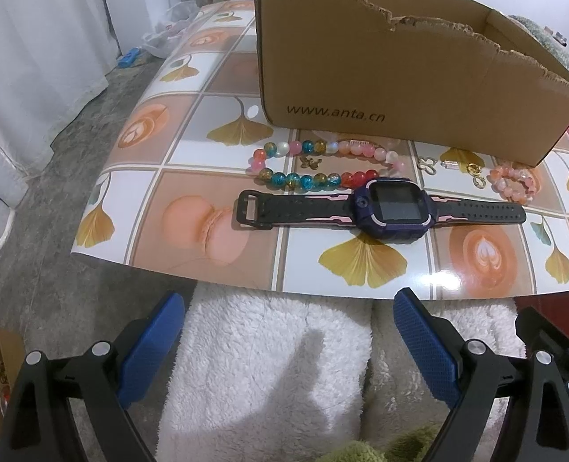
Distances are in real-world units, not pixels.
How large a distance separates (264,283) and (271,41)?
0.123m

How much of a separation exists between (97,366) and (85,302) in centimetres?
67.7

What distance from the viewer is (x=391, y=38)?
0.106m

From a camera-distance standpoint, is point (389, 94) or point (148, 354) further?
point (389, 94)

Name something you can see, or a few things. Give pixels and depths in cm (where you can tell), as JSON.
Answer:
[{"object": "multicoloured bead bracelet", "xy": [323, 165]}, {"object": "tiled-pattern mat", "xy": [181, 198], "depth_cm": 14.3}, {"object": "open cardboard box", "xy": [399, 83], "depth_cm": 13.1}, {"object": "purple smartwatch", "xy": [381, 207], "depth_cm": 13.1}, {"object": "pink-orange bead bracelet", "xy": [514, 183]}]

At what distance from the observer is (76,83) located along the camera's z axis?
83.3 centimetres

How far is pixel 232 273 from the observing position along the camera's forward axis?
124 millimetres

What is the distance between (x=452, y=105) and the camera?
139 mm

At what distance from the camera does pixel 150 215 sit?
13.8cm

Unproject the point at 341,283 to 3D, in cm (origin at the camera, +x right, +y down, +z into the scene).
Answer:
(2.6, 2.4, 12.0)

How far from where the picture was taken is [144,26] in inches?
40.78

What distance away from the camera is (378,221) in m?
0.127

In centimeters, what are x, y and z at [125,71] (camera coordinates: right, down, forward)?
(-84.9, -83.1, 108.2)

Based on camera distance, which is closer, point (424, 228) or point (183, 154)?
point (424, 228)

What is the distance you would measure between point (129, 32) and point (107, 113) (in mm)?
644

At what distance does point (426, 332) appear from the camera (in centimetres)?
7.8

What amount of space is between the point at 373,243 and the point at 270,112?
103 millimetres

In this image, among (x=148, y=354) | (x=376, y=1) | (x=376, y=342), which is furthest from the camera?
(x=376, y=1)
